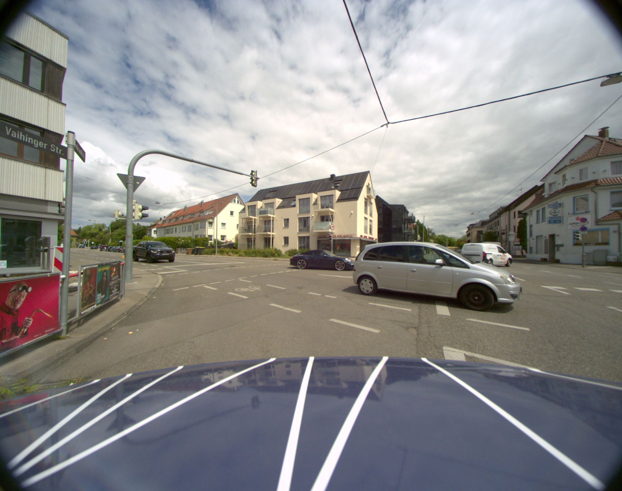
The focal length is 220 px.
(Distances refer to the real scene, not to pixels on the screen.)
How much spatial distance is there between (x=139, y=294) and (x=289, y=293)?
4774 mm

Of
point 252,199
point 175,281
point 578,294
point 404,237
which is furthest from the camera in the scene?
point 404,237

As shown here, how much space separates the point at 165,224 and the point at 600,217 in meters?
85.1

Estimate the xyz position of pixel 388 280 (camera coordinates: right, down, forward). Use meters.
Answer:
(2.11, 0.91, 6.01)

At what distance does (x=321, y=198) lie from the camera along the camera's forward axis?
3059cm

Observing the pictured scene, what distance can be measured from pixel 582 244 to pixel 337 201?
82.3 feet

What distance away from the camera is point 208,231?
153ft

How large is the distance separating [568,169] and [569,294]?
85.5 ft

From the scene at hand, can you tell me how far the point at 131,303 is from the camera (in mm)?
5917

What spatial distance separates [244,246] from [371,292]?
34.1 m

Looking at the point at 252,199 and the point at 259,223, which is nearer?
the point at 259,223

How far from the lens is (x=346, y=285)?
269 inches

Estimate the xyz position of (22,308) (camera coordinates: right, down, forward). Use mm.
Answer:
(-3821, 794, 2878)

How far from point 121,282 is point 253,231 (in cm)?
3083

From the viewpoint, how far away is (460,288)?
5.02 m

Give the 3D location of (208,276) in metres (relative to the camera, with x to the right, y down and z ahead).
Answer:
(-5.30, 1.46, 11.15)

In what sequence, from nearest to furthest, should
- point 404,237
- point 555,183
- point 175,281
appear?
point 175,281, point 555,183, point 404,237

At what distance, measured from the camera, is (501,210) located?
5527cm

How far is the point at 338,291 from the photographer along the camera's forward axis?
7.00 m

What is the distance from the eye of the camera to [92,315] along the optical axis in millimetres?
4379

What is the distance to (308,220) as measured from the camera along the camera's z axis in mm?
31235

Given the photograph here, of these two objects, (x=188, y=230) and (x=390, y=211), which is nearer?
(x=390, y=211)

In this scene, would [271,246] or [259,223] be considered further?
[259,223]
